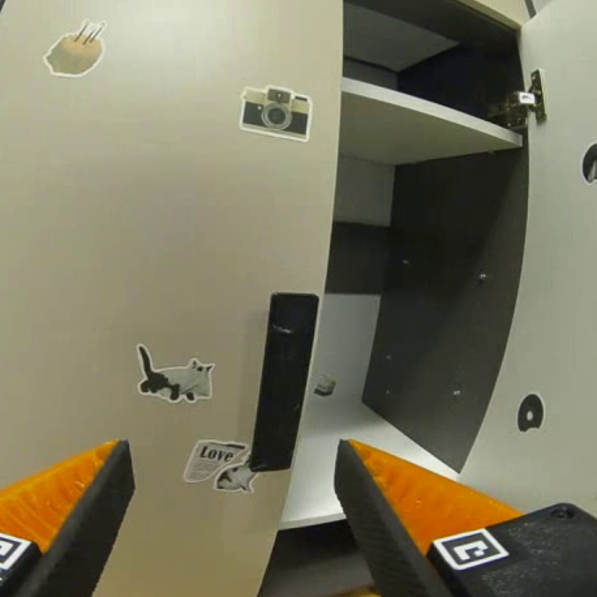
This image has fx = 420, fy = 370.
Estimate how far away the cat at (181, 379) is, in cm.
28.8
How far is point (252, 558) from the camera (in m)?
0.31
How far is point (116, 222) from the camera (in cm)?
24.9
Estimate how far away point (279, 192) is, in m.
0.27
